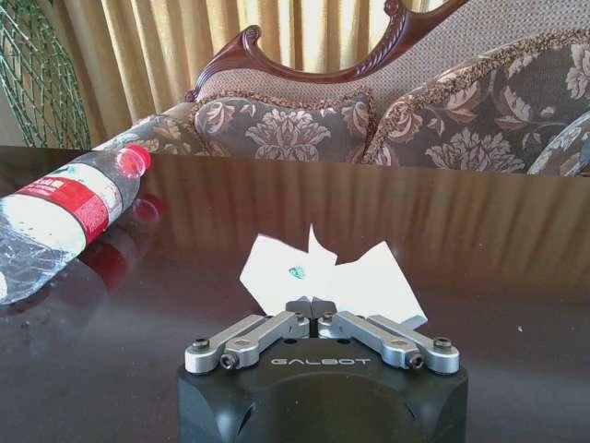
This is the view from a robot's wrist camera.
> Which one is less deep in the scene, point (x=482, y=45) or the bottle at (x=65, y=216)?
The bottle at (x=65, y=216) is in front.
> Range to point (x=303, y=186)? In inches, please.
Approximately 15.3 in.
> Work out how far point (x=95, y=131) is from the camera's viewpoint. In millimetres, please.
Maybe 2526 mm.
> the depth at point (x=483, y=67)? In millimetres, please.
The camera is 1143 mm from point (x=483, y=67).
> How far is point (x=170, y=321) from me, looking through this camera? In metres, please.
It's about 0.229 m away.
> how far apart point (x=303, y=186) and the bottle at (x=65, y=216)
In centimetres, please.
Around 22.1 cm, point to point.
